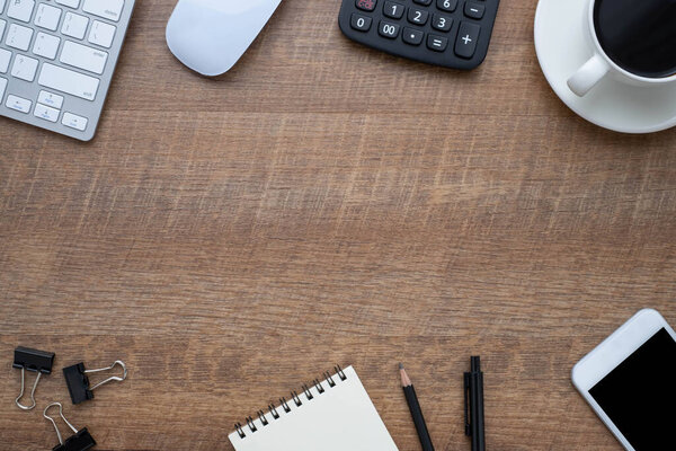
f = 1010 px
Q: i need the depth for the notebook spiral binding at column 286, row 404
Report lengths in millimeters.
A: It's 656 mm away.
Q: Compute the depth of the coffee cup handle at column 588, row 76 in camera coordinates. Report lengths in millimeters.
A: Roughly 606 mm from the viewpoint.
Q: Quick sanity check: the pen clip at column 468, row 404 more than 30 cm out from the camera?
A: Yes.
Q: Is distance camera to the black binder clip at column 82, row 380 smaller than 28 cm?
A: No.
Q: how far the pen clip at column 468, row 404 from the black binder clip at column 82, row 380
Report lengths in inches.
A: It's about 9.9 in.
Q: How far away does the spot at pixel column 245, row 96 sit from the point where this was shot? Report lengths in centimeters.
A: 66.5 cm or so.
